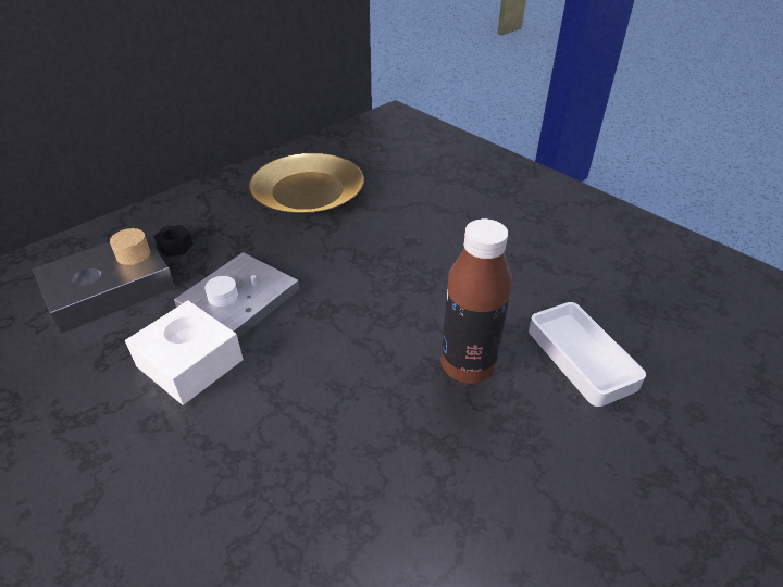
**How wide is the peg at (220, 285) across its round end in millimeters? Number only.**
28

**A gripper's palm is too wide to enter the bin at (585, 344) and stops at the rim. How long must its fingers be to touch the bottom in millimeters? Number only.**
14

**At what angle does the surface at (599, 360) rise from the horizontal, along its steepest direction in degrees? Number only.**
0

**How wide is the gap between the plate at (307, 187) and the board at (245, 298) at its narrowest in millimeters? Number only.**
77

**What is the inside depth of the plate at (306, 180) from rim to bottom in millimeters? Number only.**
13

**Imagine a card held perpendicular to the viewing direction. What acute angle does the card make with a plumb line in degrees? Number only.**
42

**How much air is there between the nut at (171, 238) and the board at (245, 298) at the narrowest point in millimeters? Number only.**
61

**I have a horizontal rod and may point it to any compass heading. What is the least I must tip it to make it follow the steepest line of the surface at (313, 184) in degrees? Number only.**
0

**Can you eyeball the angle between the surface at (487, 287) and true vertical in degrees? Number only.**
22

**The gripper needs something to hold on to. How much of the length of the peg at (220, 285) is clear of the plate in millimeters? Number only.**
14

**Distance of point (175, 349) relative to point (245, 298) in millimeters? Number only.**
94

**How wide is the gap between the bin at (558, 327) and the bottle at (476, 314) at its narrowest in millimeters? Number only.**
44

